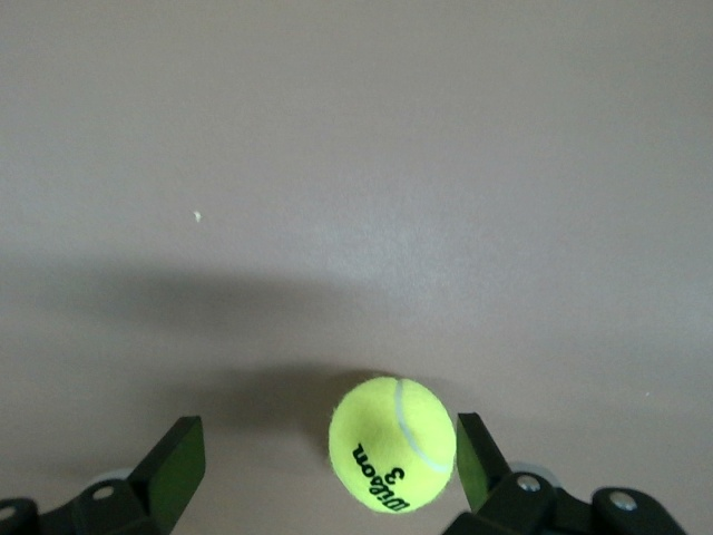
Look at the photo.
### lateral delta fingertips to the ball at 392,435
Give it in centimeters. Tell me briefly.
Best guess: 2.7 cm to the right.

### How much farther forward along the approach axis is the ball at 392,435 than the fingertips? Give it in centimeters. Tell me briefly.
3.7 cm or so.

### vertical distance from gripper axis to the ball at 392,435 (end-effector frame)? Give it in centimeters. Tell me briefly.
Target offset 2.3 cm down.

